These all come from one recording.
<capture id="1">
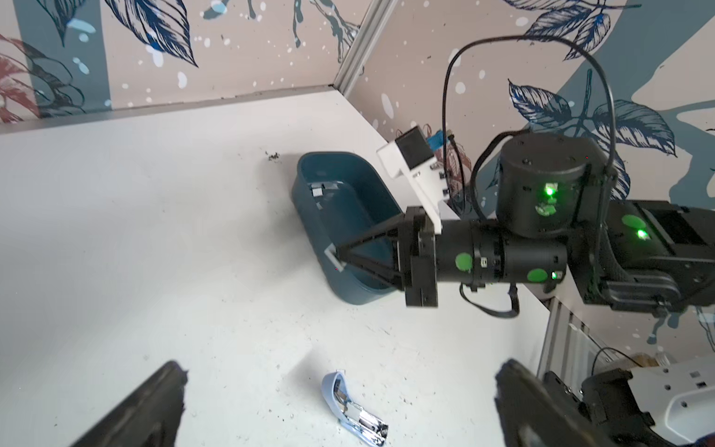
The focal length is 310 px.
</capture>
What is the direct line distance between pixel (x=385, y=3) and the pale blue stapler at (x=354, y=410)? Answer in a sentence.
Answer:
In the real scene, pixel (x=385, y=3) and the pale blue stapler at (x=354, y=410) are separated by 77.3 centimetres, point to point.
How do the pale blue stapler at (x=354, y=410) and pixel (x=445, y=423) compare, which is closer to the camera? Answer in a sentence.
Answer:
In the comparison between the pale blue stapler at (x=354, y=410) and pixel (x=445, y=423), the closer to the camera is the pale blue stapler at (x=354, y=410).
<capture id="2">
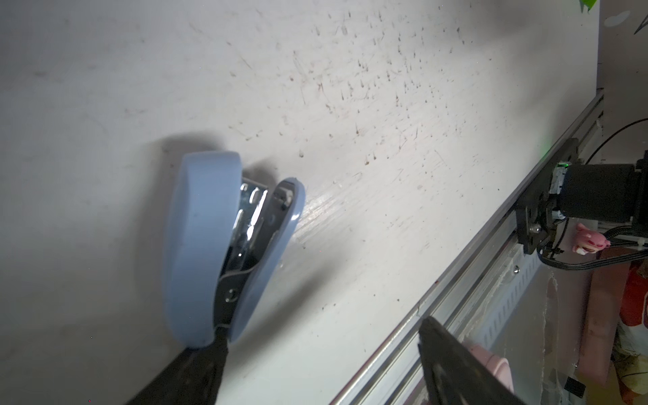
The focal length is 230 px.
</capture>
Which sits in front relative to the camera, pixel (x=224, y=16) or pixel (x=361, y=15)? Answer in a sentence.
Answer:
In the comparison between pixel (x=224, y=16) and pixel (x=361, y=15), the closer to the camera is pixel (x=224, y=16).
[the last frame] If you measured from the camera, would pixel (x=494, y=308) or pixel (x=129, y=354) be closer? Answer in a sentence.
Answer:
Of pixel (x=494, y=308) and pixel (x=129, y=354), nearest the camera position is pixel (x=129, y=354).
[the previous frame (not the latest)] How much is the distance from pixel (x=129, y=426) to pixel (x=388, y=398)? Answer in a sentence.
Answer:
Measured in 3D, the distance from pixel (x=129, y=426) to pixel (x=388, y=398) is 39.4 centimetres.
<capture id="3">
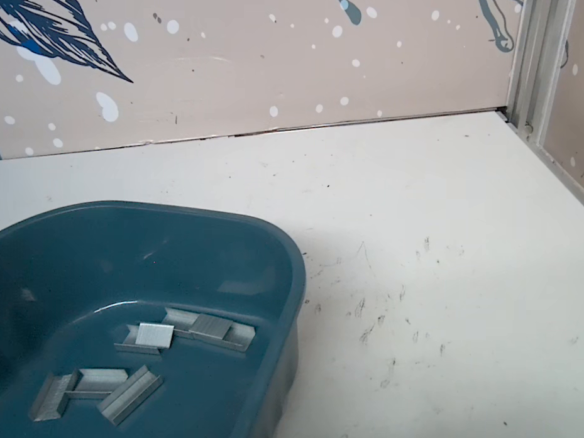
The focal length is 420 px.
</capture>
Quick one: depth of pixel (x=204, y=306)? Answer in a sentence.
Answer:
Seen from the camera, pixel (x=204, y=306) lies at a depth of 26.4 centimetres.
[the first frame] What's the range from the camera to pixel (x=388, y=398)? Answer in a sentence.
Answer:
The distance from the camera to pixel (x=388, y=398) comes out to 42.0 centimetres.
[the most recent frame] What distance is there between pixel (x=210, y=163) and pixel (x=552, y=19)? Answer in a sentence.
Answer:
The distance of pixel (x=210, y=163) from pixel (x=552, y=19) is about 36.9 centimetres.
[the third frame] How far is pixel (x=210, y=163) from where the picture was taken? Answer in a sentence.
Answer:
The scene depth at pixel (x=210, y=163) is 41.7 centimetres.
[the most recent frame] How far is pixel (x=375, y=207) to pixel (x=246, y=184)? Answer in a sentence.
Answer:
The distance of pixel (x=375, y=207) from pixel (x=246, y=184) is about 11.6 centimetres.
